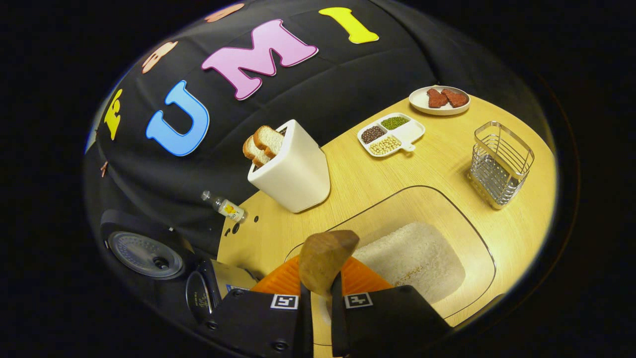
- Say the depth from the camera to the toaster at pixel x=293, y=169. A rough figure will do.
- Approximately 12in.
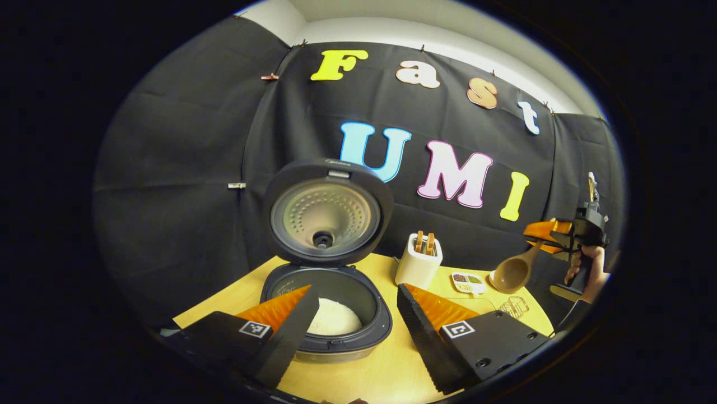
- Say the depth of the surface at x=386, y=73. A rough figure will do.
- Approximately 29in.
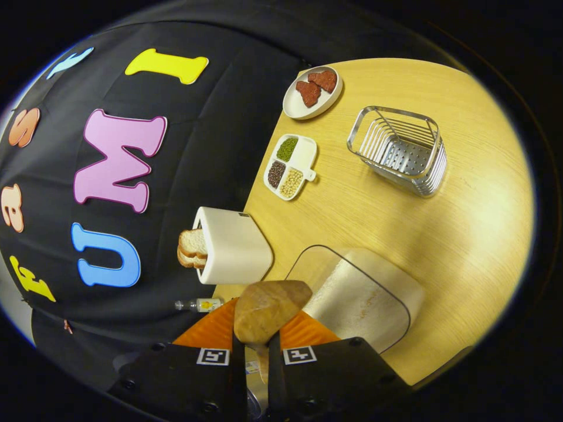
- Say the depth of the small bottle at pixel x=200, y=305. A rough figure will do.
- Approximately 23in.
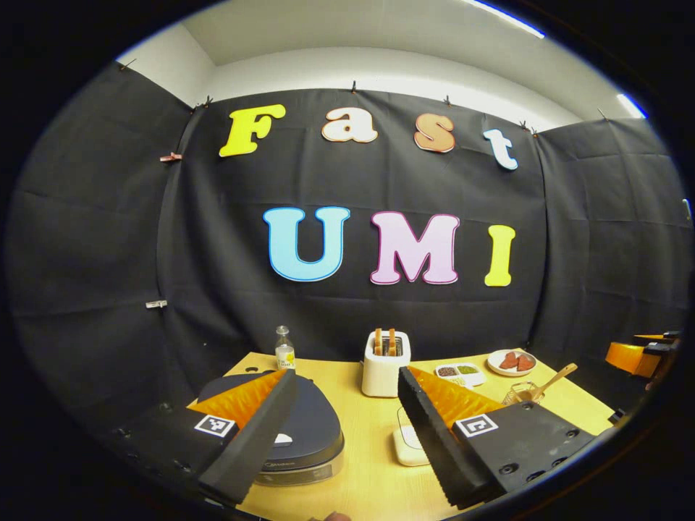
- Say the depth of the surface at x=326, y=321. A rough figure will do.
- Approximately 34in.
